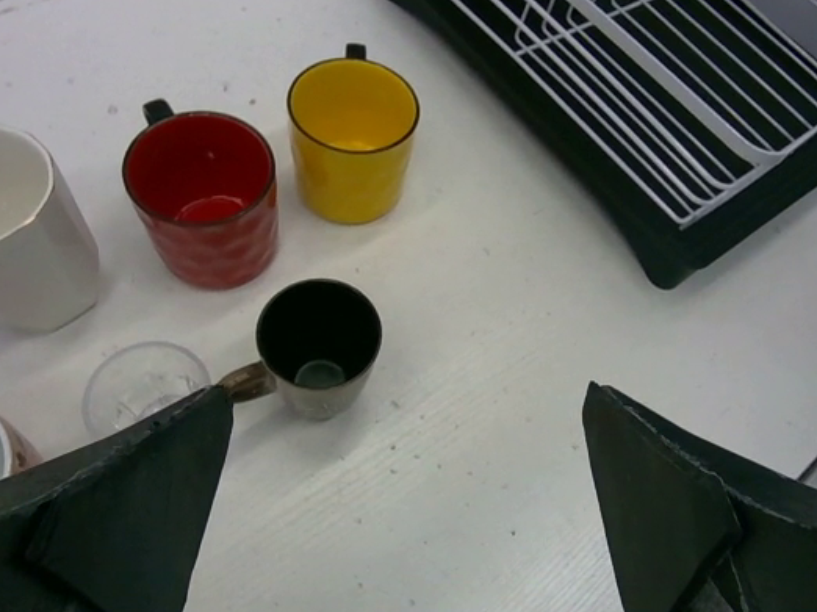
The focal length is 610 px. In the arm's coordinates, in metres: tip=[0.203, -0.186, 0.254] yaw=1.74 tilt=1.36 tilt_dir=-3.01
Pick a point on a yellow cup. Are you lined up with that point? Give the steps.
Yellow cup: pixel (354, 110)
Spot straight below the gripper: (360, 570)
Error right in the image: about -0.023 m
Error up in the image: about 0.313 m
Image right, in the arm's axes = (cos(yaw), sin(yaw)) = (cos(1.74), sin(1.74)) = (-0.168, 0.986)
Image up, in the arm's axes = (-sin(yaw), cos(yaw)) = (-0.986, -0.168)
Move = error right * image right + error up * image up = -0.023 * (-0.168, 0.986) + 0.313 * (-0.986, -0.168) = (-0.305, -0.075) m
New position = tip + move = (0.203, -0.186) + (-0.305, -0.075) = (-0.102, -0.261) m
Distance to move = sqrt((-0.305)^2 + (-0.075)^2) = 0.314 m
Lined up (within 0.02 m)? 0.314 >= 0.02, so no
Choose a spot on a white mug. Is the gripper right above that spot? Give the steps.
White mug: pixel (10, 243)
Spot straight below the gripper: (360, 570)
Error right in the image: about -0.186 m
Error up in the image: about 0.134 m
Image right, in the arm's axes = (cos(yaw), sin(yaw)) = (cos(1.74), sin(1.74)) = (-0.168, 0.986)
Image up, in the arm's axes = (-sin(yaw), cos(yaw)) = (-0.986, -0.168)
Move = error right * image right + error up * image up = -0.186 * (-0.168, 0.986) + 0.134 * (-0.986, -0.168) = (-0.101, -0.206) m
New position = tip + move = (0.203, -0.186) + (-0.101, -0.206) = (0.102, -0.392) m
Distance to move = sqrt((-0.101)^2 + (-0.206)^2) = 0.229 m
Lined up (within 0.02 m)? 0.229 >= 0.02, so no
